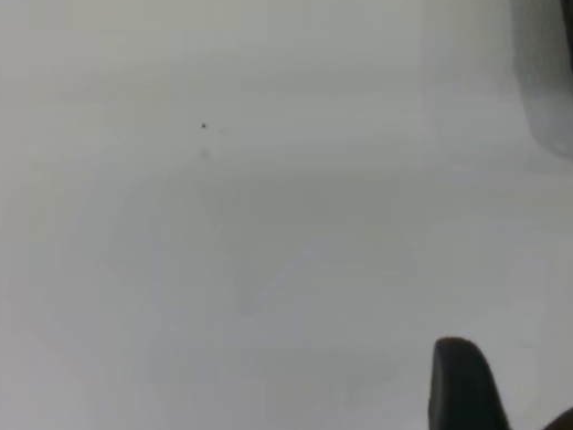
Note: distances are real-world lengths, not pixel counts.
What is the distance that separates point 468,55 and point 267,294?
0.230 meters

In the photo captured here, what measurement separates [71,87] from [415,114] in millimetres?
251

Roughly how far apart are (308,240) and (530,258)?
147 millimetres

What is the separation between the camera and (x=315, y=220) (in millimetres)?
458

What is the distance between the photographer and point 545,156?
18.25 inches

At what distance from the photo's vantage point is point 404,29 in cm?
50.8

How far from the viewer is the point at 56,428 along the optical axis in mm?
422

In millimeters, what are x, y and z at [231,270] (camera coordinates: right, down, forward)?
(-37, 37, 450)

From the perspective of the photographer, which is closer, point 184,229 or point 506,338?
point 506,338

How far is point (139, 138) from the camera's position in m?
0.489

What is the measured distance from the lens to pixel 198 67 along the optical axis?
0.507 meters

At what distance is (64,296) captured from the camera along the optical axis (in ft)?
1.480

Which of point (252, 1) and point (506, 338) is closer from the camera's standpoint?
point (506, 338)

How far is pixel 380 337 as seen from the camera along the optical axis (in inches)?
16.80

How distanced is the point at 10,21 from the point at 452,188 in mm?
354

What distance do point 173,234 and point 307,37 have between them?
180 millimetres

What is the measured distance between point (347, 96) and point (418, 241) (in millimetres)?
121

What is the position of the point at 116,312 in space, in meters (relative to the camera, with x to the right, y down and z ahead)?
(-0.110, 0.063, 0.445)

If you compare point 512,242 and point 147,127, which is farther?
point 147,127

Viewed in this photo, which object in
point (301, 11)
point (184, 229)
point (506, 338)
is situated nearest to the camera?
point (506, 338)

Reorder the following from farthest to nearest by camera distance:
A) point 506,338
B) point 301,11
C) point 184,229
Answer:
point 301,11
point 184,229
point 506,338

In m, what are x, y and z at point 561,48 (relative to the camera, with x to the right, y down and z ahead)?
(0.201, -0.122, 0.493)

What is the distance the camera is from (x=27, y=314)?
449 mm
